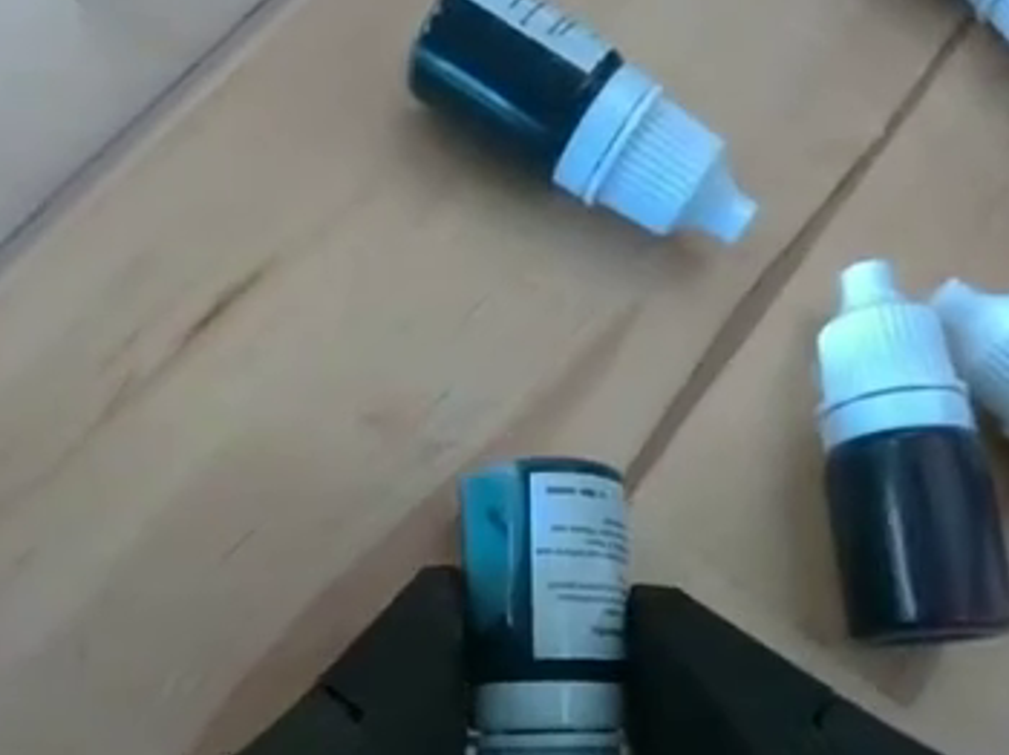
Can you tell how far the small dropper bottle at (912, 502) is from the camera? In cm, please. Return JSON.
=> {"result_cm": 10.6}
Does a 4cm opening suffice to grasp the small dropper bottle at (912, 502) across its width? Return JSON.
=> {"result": true}
